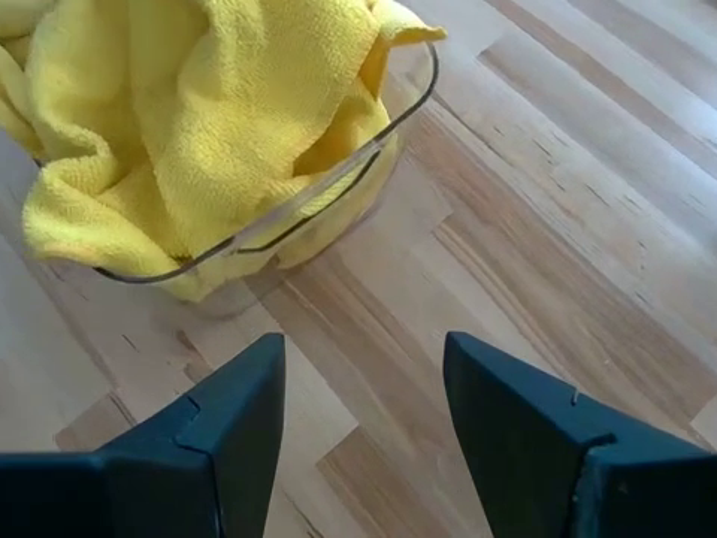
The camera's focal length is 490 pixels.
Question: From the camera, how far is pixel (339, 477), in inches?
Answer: About 9.9 in.

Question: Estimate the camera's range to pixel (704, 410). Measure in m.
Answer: Depth: 0.270 m.

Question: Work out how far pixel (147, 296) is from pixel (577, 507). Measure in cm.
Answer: approx 26.5 cm

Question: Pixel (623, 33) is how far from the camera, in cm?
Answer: Close to 35.7 cm.

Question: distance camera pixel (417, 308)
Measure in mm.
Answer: 283 mm or so.

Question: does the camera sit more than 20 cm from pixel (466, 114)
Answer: Yes.

